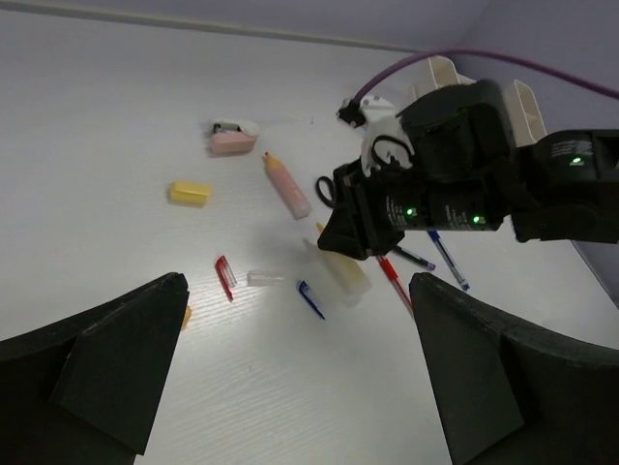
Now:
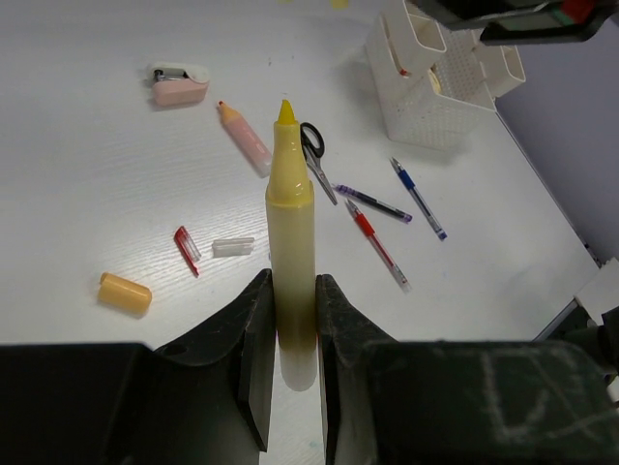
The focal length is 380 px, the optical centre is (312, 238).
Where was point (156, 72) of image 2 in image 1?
[215, 125]
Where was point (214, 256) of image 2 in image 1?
[248, 284]
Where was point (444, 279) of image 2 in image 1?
hidden
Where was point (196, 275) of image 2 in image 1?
[231, 300]
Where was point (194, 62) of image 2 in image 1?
[248, 119]
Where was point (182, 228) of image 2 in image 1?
[223, 257]
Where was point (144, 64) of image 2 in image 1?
[206, 119]
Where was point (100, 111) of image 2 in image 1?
[166, 155]
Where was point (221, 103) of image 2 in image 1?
[266, 153]
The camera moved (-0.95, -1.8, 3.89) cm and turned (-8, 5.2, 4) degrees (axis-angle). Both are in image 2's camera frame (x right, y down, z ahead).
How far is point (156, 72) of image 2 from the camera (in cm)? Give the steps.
Match in image 1: (215, 125)
Lens distortion: small
With the camera's turn undone = (215, 125) rotated by (8, -5.2, -4) degrees = (161, 69)
Shift in x = 161 − 156 = 5 px, too small to triangulate
Depth by eye ≈ 39.9 cm
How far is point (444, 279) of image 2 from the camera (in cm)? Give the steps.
Match in image 1: hidden, so can't triangulate
Depth by eye ≈ 49.8 cm
